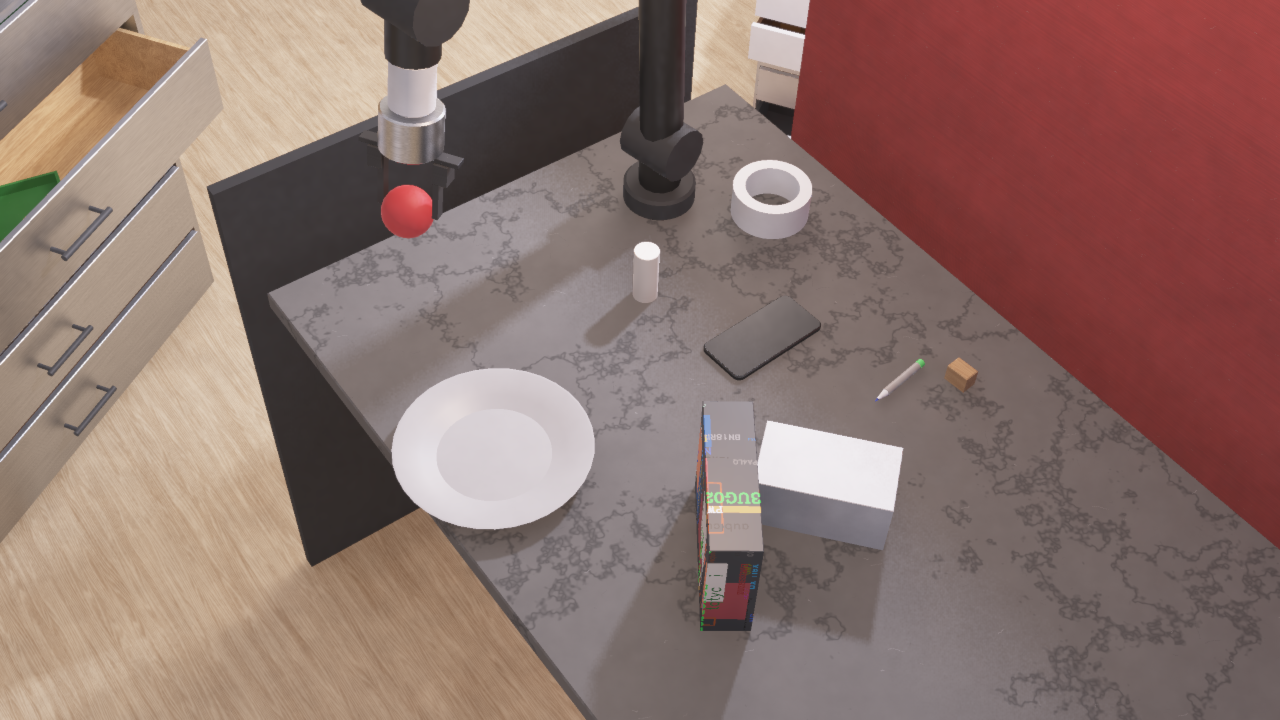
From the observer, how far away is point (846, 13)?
7.169 ft

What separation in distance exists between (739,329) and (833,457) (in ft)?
0.931

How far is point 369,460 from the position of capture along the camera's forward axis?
2452 mm

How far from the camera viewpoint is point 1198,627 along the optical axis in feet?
5.329

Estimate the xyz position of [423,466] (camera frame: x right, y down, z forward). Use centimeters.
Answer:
(-25.8, 12.7, 173.0)

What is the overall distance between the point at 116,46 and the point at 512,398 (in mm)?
1203

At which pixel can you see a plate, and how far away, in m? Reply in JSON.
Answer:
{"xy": [493, 448], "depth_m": 1.757}

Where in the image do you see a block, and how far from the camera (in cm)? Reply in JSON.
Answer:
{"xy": [961, 375], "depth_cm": 182.3}

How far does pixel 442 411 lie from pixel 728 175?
1.919ft

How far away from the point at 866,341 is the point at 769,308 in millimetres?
134

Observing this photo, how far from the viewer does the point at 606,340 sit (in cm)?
188.1

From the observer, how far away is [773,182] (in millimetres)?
2055

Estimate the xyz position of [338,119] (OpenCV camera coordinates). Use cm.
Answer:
(-69.2, -55.2, 333.5)

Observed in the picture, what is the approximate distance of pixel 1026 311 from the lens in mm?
2148

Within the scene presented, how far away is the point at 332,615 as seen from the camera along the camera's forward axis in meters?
2.487

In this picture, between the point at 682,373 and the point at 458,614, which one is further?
the point at 458,614

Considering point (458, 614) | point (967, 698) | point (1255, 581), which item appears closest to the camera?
point (967, 698)

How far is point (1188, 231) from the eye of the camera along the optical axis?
182.0 cm
